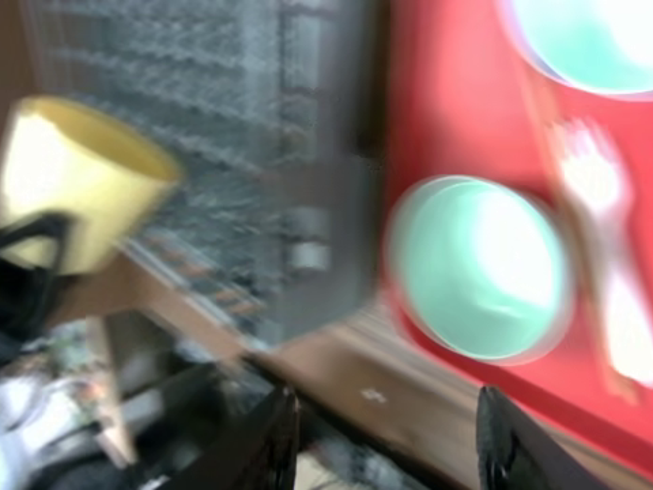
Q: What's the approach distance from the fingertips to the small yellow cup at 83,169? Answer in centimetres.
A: ~16.0 centimetres
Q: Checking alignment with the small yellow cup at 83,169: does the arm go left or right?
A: Left
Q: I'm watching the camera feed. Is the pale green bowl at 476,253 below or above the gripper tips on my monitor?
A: Above
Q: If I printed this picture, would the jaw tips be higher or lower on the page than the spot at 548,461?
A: Higher
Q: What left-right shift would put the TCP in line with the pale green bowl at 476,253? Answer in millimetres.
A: Right by 65 millimetres
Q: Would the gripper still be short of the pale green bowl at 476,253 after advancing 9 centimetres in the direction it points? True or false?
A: True
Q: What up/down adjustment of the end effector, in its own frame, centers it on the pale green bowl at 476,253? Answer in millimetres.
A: Down by 71 millimetres
